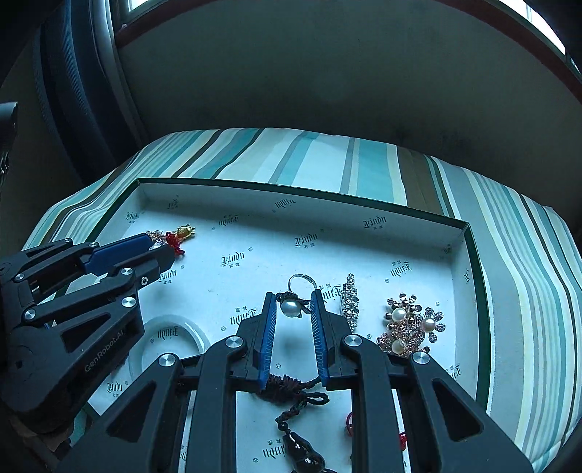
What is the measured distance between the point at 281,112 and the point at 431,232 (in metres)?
0.532

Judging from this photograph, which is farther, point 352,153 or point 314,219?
point 352,153

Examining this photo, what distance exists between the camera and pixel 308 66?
407 millimetres

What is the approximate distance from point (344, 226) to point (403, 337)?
96 millimetres

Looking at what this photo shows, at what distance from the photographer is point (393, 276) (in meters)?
0.153

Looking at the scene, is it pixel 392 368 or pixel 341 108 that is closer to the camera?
pixel 392 368

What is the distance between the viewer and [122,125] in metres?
0.525

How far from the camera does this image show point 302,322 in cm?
13.8

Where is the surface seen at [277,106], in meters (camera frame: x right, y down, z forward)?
(-0.044, -0.369, 0.516)

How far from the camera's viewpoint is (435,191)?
0.779ft

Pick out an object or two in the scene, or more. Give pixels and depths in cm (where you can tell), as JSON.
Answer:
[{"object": "pearl ring", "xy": [289, 307]}, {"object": "pearl flower cluster brooch", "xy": [407, 324], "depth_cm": 11.7}, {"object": "dark knotted cord pendant", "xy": [298, 397]}, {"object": "rhinestone bar clip", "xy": [350, 298], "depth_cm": 14.3}]

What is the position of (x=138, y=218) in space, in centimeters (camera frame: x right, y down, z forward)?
(-17.8, -2.9, 20.9)

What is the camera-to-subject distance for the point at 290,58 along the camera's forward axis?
1.300ft

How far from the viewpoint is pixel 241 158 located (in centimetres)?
27.4

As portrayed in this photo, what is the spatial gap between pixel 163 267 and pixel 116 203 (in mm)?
126

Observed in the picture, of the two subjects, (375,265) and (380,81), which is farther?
(380,81)

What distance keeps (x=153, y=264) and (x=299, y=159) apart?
20.1 cm

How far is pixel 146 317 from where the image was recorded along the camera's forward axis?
140 mm
